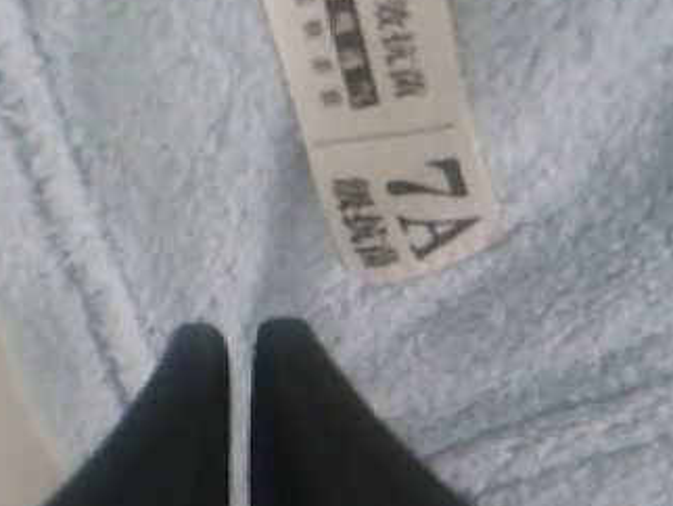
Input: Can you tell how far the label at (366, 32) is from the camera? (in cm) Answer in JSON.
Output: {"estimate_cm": 12.0}
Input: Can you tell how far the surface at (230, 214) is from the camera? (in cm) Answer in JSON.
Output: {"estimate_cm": 13.4}
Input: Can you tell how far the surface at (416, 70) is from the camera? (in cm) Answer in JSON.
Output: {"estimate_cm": 12.1}
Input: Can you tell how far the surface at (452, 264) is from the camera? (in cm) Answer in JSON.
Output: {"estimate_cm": 13.6}
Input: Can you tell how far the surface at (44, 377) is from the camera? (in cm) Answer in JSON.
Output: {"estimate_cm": 15.2}
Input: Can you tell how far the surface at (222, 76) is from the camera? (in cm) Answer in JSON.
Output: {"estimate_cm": 12.5}
